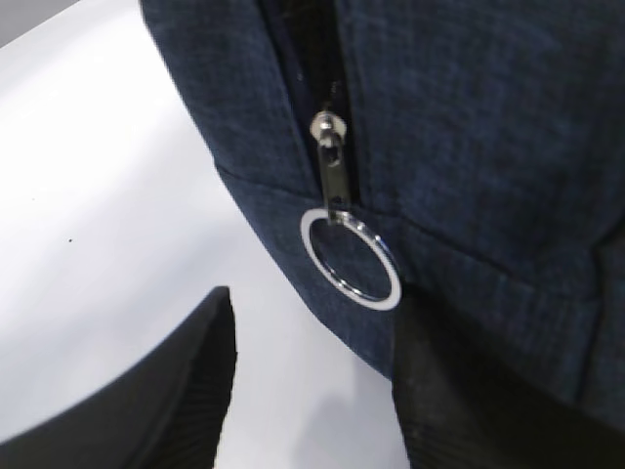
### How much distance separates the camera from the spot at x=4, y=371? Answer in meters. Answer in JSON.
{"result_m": 0.238}

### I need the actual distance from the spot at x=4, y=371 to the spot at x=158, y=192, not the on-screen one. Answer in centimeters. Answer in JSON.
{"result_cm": 12.5}

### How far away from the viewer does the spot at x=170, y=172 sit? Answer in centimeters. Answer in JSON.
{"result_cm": 31.6}

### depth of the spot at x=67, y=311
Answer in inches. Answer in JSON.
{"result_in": 10.0}

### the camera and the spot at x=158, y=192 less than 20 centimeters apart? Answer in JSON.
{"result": false}

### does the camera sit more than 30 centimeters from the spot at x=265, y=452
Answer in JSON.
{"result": false}

